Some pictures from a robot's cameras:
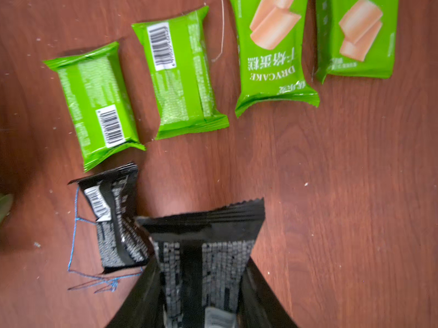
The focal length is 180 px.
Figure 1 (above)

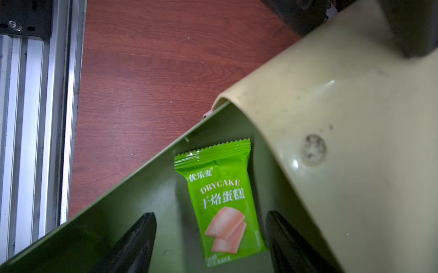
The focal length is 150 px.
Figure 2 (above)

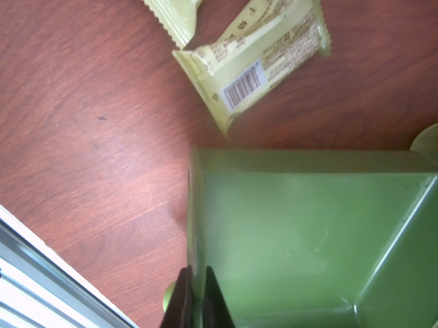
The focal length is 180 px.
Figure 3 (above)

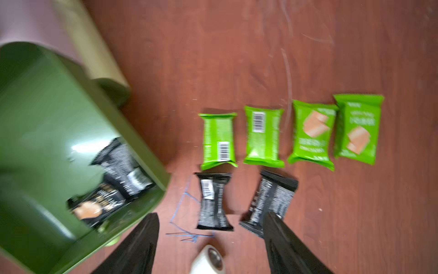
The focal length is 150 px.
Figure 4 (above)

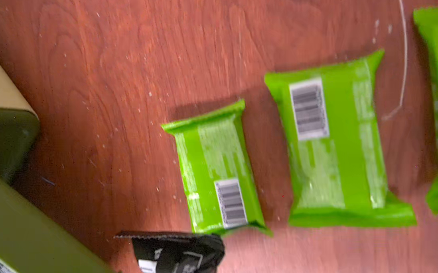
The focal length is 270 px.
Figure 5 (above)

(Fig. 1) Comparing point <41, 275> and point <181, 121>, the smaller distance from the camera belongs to point <181, 121>.
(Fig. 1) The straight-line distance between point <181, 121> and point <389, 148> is 15 centimeters.
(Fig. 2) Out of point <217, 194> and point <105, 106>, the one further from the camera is point <105, 106>.
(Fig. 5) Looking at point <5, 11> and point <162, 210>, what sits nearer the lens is point <162, 210>.
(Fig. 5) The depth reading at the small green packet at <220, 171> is 15 centimeters.
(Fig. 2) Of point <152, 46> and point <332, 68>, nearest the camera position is point <332, 68>.
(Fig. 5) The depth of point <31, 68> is 21 centimeters.
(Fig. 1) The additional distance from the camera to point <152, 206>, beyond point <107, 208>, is 2 centimeters.
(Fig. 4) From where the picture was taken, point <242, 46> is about 23 centimeters away.
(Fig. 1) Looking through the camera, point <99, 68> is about 11 centimeters away.
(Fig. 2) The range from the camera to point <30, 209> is 22 centimeters.
